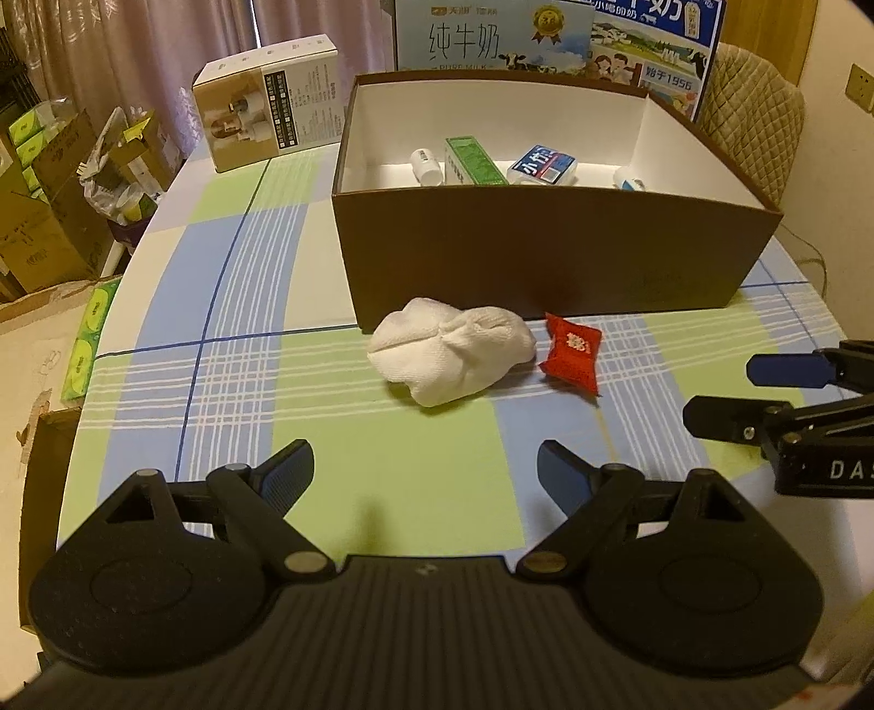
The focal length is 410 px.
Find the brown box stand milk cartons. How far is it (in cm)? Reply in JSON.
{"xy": [494, 36], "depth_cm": 39.9}
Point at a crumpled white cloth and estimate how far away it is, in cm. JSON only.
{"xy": [450, 352], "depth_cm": 23.0}
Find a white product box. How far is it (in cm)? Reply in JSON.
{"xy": [268, 101], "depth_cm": 40.1}
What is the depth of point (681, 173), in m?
0.346
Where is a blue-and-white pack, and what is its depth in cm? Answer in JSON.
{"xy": [543, 163], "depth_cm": 38.4}
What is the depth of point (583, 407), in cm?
26.1
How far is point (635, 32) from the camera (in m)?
0.404
